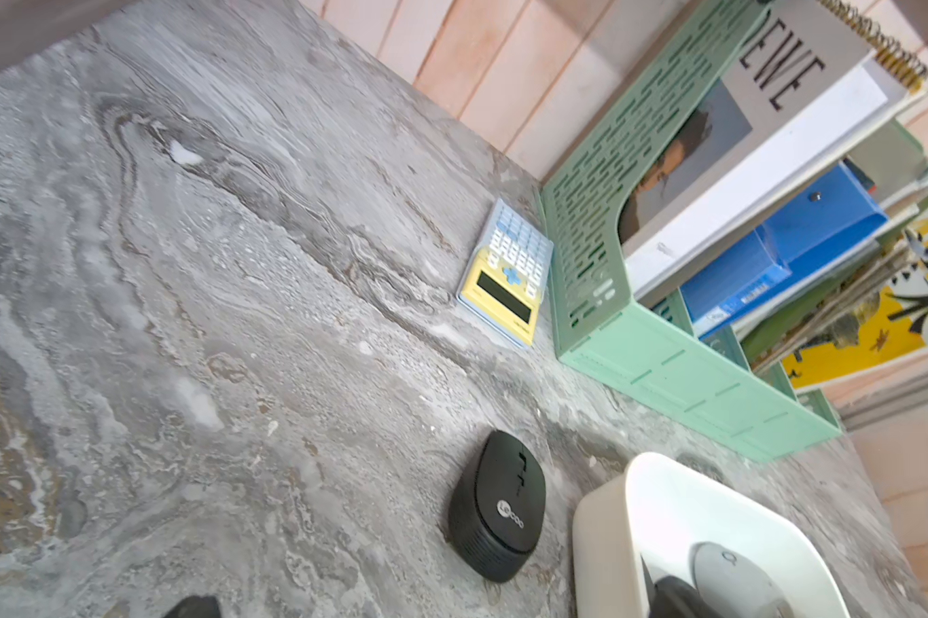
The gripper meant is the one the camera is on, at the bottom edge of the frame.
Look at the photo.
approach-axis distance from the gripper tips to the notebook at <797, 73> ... 11.4 inches.
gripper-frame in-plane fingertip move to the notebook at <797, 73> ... 9.6 inches right, 4.1 inches up.
